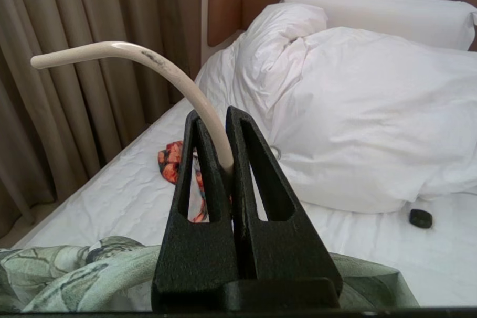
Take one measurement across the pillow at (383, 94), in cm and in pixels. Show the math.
True span ≈ 53.9 cm
Edges: (369, 31), (407, 201)
Apparent span = √((407 − 369)² + (201 − 31)²) = 174 px
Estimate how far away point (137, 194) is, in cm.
115.1
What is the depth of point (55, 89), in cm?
173.0
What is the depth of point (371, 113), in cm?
95.5
